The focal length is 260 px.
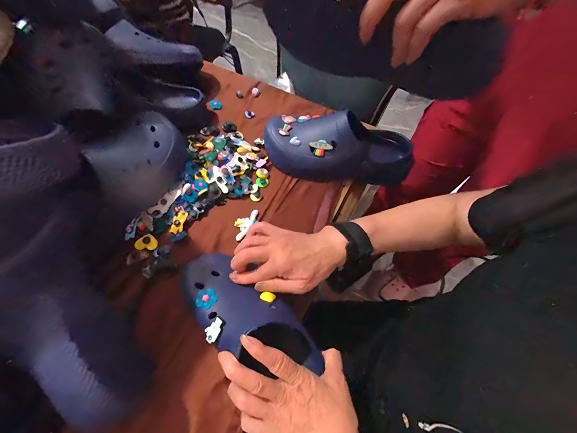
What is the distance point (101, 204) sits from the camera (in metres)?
0.39

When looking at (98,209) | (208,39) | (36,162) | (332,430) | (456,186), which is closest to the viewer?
(332,430)

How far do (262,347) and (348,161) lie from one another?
0.35m

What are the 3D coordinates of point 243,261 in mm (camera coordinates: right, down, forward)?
(-58, 58, 324)

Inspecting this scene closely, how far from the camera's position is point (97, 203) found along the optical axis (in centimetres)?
38.5

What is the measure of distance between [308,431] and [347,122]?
0.43 meters

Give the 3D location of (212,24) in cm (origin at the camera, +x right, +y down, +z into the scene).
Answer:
(-31.0, -78.0, 103.7)

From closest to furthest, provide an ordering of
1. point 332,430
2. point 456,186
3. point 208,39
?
point 332,430
point 456,186
point 208,39

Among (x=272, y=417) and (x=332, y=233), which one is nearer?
(x=272, y=417)

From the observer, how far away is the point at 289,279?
317 mm

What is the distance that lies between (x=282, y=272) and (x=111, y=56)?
50.0 centimetres

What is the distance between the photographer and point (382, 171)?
0.49m

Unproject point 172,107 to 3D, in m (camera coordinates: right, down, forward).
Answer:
(-0.238, -0.223, 0.524)

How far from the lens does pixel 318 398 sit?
268mm

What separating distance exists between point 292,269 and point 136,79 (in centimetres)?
47.7

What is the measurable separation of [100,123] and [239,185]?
23.2 cm

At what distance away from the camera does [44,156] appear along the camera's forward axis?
338 millimetres

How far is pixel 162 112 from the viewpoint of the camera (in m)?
0.51

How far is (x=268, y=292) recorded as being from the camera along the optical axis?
0.33m

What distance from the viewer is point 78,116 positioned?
1.236 ft

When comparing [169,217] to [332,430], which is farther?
[169,217]

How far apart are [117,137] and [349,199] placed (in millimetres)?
410

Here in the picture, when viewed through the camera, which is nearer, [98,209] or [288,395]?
[288,395]
